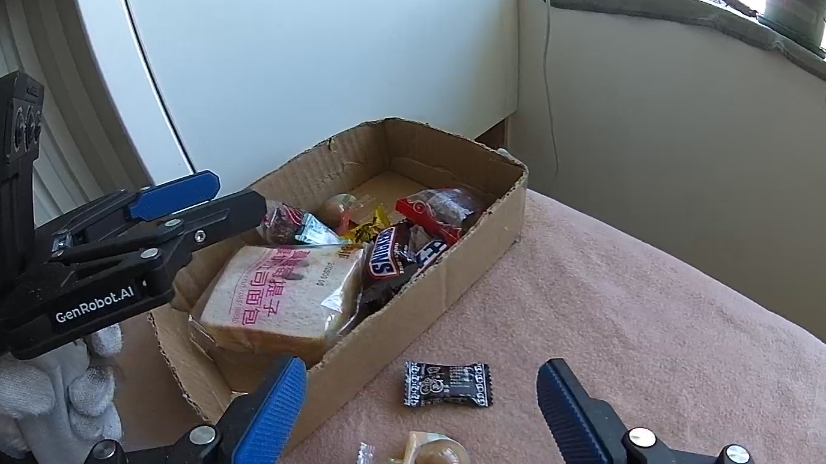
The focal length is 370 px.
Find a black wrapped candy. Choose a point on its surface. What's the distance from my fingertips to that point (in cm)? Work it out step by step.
Where the fingertips would meet: pixel (420, 366), depth ≈ 12.9 cm
Black wrapped candy: pixel (447, 385), depth ≈ 20.3 cm
Forward = object depth - fingertip depth = 20.3 - 12.9 = 7.4 cm
Right of the fingertips ≈ 1.6 cm
Down from the fingertips ≈ 3.2 cm
Straight-line distance = sqrt(forward^2 + right^2 + down^2) = sqrt(7.4^2 + 1.6^2 + 3.2^2) = 8.2 cm
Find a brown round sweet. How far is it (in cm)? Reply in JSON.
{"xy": [438, 462], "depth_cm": 16.3}
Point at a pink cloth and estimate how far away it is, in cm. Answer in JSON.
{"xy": [627, 318], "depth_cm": 22.6}
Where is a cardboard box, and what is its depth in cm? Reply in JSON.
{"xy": [417, 318], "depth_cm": 21.6}
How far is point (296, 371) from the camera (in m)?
0.104
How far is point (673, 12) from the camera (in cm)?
37.1
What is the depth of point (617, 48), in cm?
48.1
